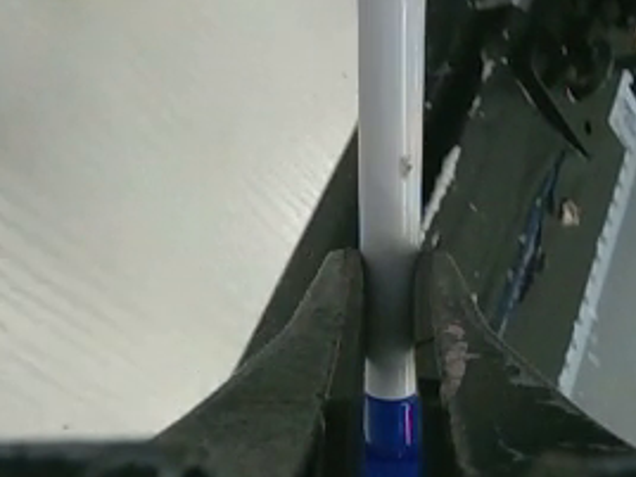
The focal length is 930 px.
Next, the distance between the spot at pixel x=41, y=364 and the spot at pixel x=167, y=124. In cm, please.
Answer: approx. 7.1 cm
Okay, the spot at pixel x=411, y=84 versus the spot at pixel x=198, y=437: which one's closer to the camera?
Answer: the spot at pixel x=198, y=437
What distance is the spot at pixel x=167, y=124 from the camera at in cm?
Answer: approx. 25.9 cm
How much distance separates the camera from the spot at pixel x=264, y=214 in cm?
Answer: approx. 28.6 cm
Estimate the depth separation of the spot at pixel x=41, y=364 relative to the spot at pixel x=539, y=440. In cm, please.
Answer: approx. 15.9 cm
